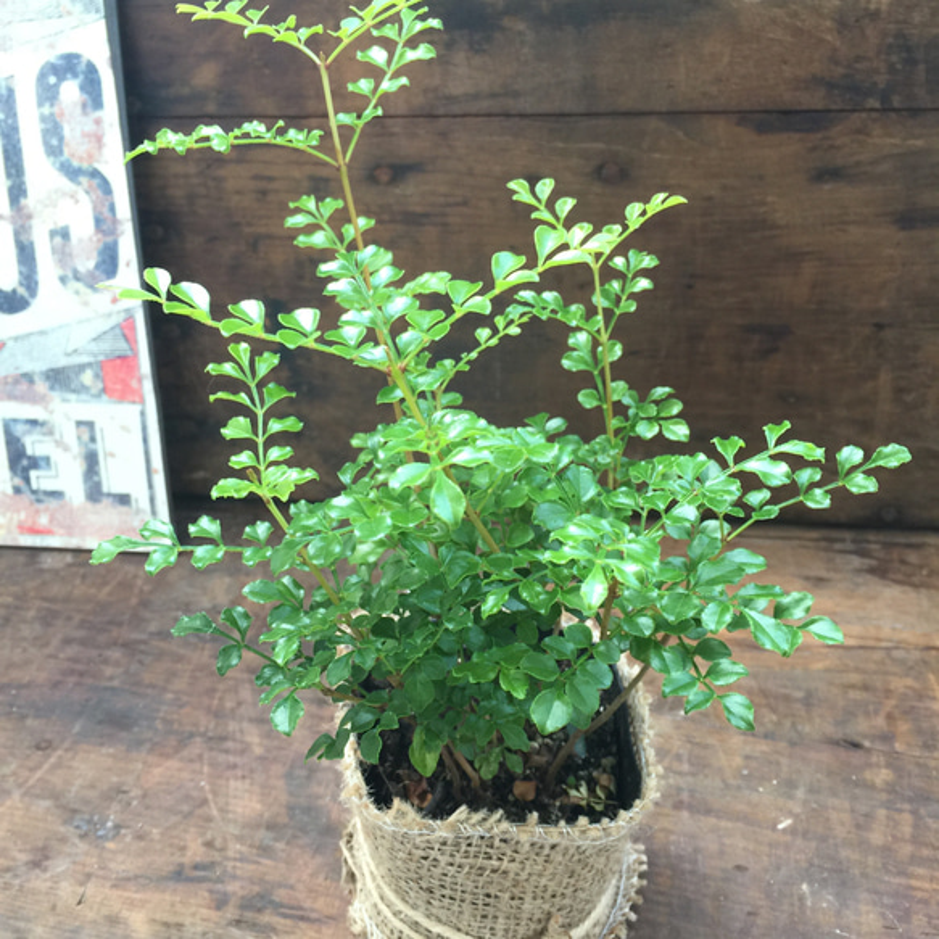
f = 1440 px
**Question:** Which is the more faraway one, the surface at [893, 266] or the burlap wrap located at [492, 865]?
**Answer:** the surface at [893, 266]

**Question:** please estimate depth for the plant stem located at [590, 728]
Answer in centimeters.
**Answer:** approximately 47.5 cm

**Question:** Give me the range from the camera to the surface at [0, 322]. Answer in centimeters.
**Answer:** approximately 69.1 cm

